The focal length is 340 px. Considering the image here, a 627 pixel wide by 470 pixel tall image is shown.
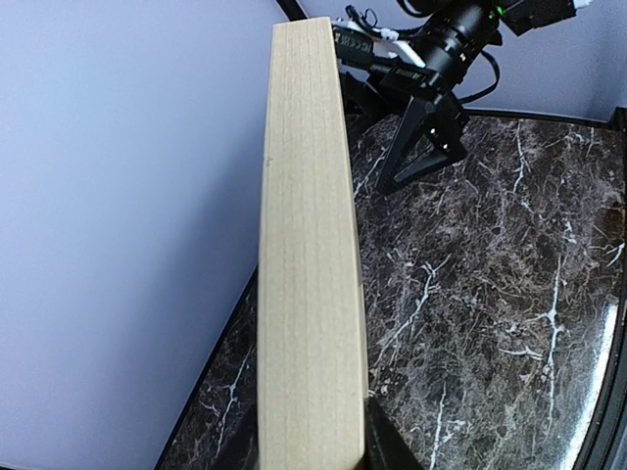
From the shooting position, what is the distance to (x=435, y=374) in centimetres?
46.4

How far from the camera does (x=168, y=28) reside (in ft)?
1.681

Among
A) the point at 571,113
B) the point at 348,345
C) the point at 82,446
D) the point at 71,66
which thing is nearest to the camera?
the point at 348,345

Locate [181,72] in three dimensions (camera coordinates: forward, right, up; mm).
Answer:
(558, -234, 310)

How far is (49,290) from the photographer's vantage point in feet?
1.454

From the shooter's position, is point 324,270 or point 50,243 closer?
point 324,270

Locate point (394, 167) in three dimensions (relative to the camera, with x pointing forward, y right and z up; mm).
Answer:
(245, 67, 51)

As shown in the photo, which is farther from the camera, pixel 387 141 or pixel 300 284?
pixel 387 141

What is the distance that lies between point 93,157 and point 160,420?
1.894 feet

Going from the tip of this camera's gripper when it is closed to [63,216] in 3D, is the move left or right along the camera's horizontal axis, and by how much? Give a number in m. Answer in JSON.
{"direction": "left", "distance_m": 0.396}

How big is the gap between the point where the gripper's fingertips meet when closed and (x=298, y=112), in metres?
0.100

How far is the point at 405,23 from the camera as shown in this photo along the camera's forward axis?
624 mm

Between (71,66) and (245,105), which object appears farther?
(245,105)

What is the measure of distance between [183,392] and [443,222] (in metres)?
0.664

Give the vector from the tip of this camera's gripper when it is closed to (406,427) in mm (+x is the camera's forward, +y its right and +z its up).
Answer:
(350, 153, -239)

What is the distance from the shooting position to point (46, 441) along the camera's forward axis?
434 millimetres

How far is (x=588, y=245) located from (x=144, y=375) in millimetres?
867

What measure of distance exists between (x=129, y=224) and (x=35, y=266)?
0.188 m

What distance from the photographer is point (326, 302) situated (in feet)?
0.285

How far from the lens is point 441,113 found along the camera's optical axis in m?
0.216

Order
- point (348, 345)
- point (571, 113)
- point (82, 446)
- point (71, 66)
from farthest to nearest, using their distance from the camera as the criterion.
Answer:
point (571, 113) > point (82, 446) > point (71, 66) > point (348, 345)

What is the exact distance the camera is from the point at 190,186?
0.628 metres

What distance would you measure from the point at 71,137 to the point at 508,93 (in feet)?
2.895

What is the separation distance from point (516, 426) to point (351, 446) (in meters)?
0.464

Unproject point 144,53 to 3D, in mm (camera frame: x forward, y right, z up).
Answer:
(492, -287, 326)

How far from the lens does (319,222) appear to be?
96 millimetres

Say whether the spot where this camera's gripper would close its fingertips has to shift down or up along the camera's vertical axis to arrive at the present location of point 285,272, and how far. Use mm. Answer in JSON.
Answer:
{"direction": "up", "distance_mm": 44}
